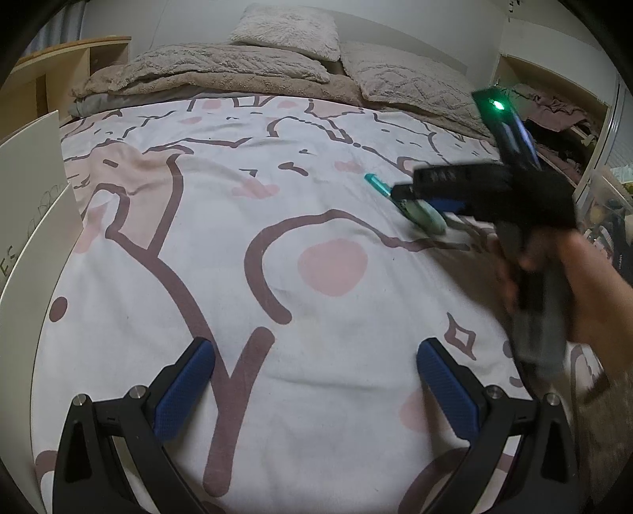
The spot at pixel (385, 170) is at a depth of 27.3 cm.
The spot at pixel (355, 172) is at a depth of 25.0 cm.
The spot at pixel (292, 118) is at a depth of 36.4 cm.
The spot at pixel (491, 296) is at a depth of 15.6 cm.
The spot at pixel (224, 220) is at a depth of 16.9 cm.
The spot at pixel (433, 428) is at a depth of 8.9 cm.
